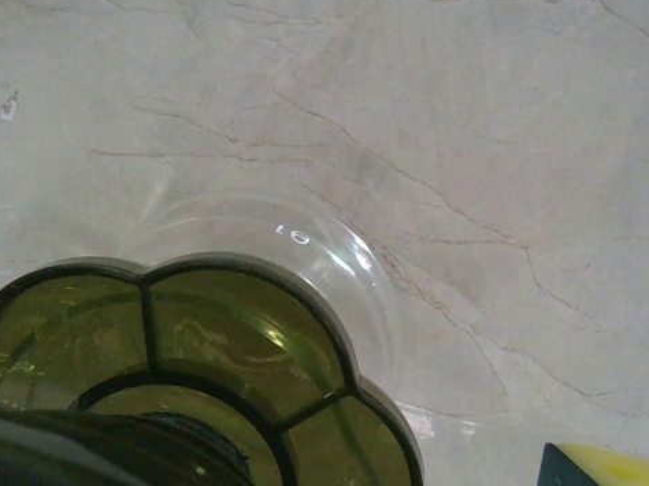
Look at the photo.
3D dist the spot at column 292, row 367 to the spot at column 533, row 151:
13.3 centimetres
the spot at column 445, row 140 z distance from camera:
18.9 centimetres
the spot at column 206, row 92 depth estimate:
19.1 centimetres
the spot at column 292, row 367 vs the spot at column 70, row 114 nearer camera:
The spot at column 292, row 367
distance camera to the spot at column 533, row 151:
18.8 centimetres
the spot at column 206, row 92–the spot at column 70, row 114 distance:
4.9 centimetres
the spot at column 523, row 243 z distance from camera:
19.2 centimetres
